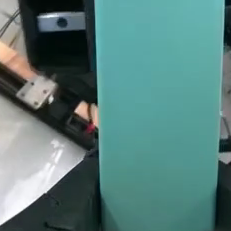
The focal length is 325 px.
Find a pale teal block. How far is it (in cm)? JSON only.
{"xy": [159, 97], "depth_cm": 7.6}
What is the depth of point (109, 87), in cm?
7.7
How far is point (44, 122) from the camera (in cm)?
63.3
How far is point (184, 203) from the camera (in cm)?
8.2
